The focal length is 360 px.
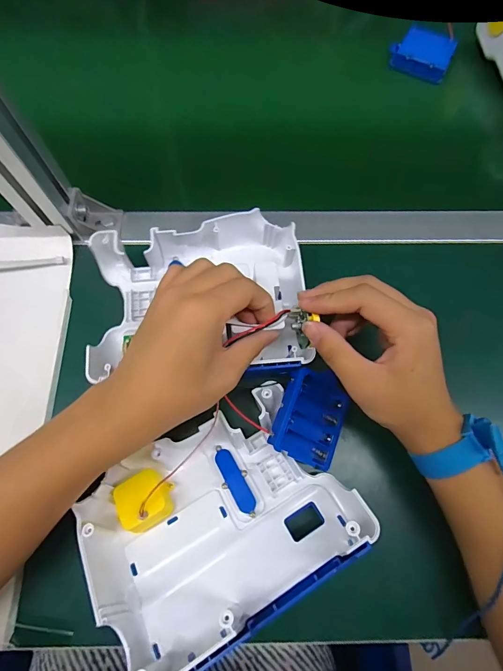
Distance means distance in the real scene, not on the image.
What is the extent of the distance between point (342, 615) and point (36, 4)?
0.859 metres

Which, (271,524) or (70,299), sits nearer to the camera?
(271,524)

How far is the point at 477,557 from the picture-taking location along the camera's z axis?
25.2cm

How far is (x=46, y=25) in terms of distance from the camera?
1.830 ft

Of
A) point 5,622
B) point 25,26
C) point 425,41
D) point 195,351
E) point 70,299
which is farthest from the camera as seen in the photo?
point 25,26

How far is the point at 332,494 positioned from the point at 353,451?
0.152ft

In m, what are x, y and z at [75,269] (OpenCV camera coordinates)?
(-0.182, -0.068, 0.366)

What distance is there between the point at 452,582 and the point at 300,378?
0.200 m

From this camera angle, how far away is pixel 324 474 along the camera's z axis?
11.48 inches

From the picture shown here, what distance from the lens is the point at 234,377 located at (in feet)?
0.837

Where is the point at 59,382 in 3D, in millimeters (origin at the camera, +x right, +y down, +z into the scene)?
(-181, 44, 334)

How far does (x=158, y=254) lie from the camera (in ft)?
1.100

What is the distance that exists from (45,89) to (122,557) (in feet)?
2.362

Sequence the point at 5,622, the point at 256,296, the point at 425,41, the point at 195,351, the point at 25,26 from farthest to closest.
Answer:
the point at 25,26
the point at 425,41
the point at 5,622
the point at 256,296
the point at 195,351

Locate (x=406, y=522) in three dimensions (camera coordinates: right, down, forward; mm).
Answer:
(130, 157, 298)

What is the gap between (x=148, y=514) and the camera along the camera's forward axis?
268 millimetres

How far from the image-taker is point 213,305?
0.722 ft

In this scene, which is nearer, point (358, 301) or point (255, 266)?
point (358, 301)

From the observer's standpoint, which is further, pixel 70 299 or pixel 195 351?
pixel 70 299

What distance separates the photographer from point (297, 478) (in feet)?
0.946

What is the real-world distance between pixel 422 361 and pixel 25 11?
29.06 inches

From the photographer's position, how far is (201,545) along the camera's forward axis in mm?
274

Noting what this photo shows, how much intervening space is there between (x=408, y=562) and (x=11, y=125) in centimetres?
46.5
